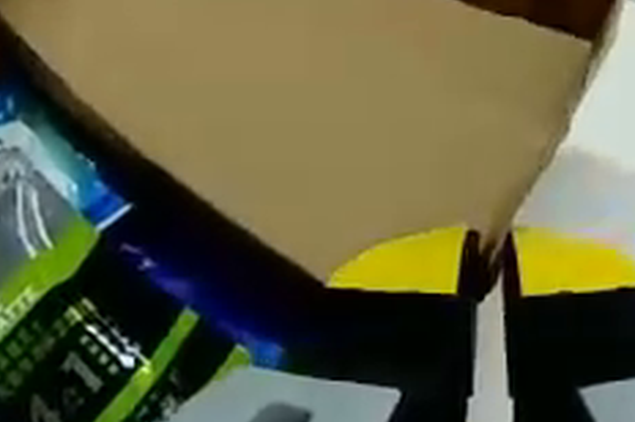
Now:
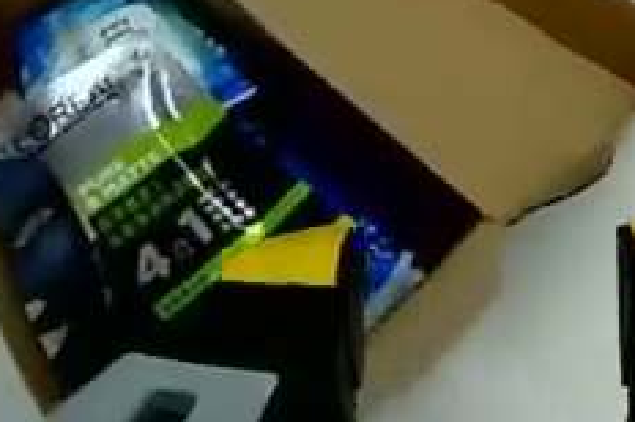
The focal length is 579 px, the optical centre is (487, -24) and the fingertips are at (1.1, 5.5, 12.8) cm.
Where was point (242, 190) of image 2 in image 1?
[124, 325]
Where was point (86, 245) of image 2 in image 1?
out of view
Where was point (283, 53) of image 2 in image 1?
[144, 164]
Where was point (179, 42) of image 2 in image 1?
[52, 159]
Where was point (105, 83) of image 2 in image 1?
out of view
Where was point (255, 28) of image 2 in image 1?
[115, 138]
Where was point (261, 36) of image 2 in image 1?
[121, 147]
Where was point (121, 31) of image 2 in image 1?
out of view
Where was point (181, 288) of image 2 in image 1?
out of view
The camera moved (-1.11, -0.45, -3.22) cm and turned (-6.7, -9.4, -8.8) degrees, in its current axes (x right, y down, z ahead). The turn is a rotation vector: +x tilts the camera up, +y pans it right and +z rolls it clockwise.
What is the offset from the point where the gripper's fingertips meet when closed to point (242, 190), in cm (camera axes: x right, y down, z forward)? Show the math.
Same point in image 1: (124, 325)
Lens distortion: too large to triangulate
Estimated depth ≈ 18.2 cm
Right of the camera ≈ -8.7 cm
Down from the camera ≈ 7.6 cm
Offset = (right, down, depth) - fingertips = (-8.7, 7.6, 18.2) - (1.1, 5.5, 12.8) = (-9.8, 2.1, 5.4) cm
If I closed now, would that point be between the fingertips? no
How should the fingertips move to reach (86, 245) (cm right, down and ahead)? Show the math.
Same point in image 1: out of view, so can't triangulate
Estimated depth ≈ 15.4 cm
Right of the camera ≈ -14.4 cm
Down from the camera ≈ 9.7 cm
Offset = (right, down, depth) - fingertips = (-14.4, 9.7, 15.4) - (1.1, 5.5, 12.8) = (-15.5, 4.2, 2.6) cm
If I closed now, would that point be between the fingertips? no
